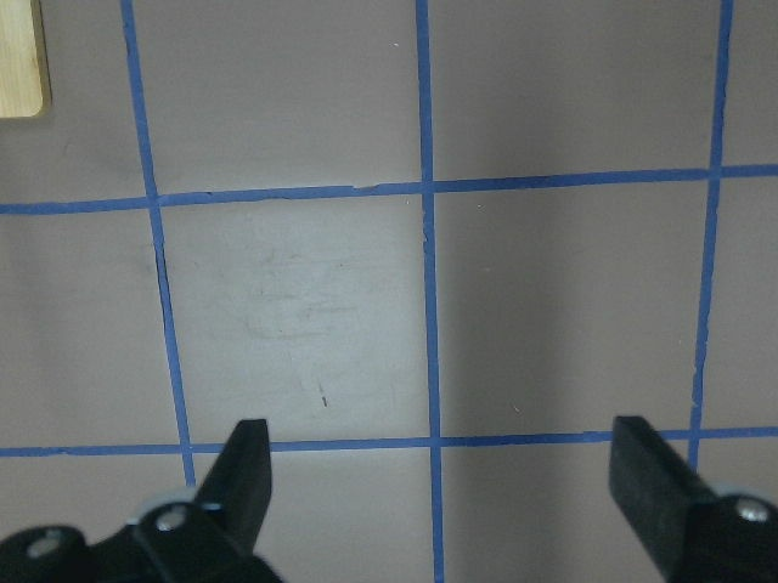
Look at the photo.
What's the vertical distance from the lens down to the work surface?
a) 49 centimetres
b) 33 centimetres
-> a
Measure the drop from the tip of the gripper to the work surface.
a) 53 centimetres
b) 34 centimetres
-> b
